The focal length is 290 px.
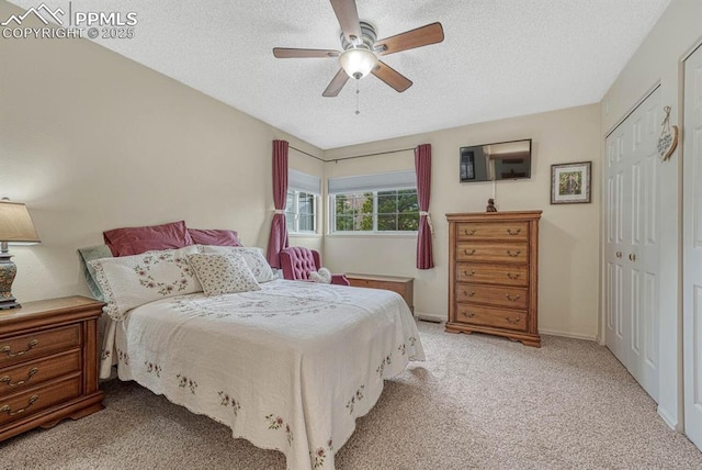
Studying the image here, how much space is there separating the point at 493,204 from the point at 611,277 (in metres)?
1.32

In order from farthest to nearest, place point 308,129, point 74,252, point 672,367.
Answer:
point 308,129, point 74,252, point 672,367

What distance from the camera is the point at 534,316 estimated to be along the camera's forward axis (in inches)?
120

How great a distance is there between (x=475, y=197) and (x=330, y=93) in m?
2.34

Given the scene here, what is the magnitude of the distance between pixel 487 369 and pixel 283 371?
1.97 m

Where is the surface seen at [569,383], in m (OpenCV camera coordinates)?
(1.68, 1.14, 2.25)

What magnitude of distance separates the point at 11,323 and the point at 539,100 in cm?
448

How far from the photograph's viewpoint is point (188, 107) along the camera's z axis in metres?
2.83

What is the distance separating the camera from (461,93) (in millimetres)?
2959

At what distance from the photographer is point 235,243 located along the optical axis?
3066 mm

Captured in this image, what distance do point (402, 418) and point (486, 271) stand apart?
2.00 meters

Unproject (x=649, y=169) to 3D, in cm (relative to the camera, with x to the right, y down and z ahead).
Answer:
(214, -47, 210)

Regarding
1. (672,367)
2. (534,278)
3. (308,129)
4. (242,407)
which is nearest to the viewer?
(242,407)

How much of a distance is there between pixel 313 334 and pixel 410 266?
2.97 metres

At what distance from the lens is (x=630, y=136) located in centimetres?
242

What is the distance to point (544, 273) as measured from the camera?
3449mm

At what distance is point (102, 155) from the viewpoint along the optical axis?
7.40 ft

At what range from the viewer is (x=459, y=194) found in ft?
12.7

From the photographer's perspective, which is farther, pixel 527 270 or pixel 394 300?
pixel 527 270

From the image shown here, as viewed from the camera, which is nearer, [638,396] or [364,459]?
[364,459]

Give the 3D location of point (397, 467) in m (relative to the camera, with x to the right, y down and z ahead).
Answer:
(0.23, 1.13, 1.44)

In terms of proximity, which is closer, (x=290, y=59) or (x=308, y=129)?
(x=290, y=59)

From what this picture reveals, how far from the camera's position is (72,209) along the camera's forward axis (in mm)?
2104
